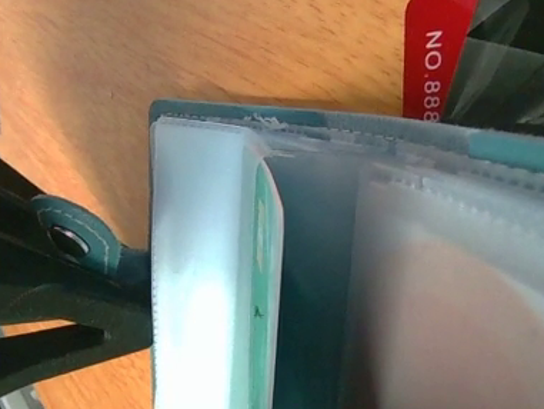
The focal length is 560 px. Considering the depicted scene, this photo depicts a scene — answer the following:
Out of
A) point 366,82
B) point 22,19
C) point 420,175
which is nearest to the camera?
point 420,175

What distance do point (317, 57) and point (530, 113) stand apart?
4.2 centimetres

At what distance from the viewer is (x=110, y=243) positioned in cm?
12.1

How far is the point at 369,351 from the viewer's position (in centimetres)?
8.4

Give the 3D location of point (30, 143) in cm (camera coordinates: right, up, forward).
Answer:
(-9.5, 2.4, 22.1)

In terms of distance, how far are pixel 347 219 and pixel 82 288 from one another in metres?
0.067

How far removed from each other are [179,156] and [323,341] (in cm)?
4.9

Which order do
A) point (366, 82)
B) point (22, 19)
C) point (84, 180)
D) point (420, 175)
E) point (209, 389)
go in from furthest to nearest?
point (22, 19) > point (84, 180) > point (209, 389) > point (366, 82) > point (420, 175)

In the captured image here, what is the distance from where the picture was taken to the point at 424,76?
8.8 centimetres

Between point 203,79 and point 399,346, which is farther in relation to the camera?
point 203,79

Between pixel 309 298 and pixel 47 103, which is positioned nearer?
pixel 309 298

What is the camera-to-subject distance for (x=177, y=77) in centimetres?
14.0

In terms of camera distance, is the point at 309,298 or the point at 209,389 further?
the point at 209,389

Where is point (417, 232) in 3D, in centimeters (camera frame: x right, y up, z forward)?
(2.0, -0.4, 7.6)

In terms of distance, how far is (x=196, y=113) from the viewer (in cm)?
12.8

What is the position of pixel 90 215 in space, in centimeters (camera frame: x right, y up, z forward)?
(-3.8, -0.2, 11.7)

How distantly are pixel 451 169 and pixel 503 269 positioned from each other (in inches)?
0.60

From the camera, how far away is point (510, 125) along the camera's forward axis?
78 mm

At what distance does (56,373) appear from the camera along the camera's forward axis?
13.6 centimetres

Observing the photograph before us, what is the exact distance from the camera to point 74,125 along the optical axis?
0.615 ft

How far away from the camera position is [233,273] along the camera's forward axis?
0.105 m

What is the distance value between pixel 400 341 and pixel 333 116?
0.125 ft
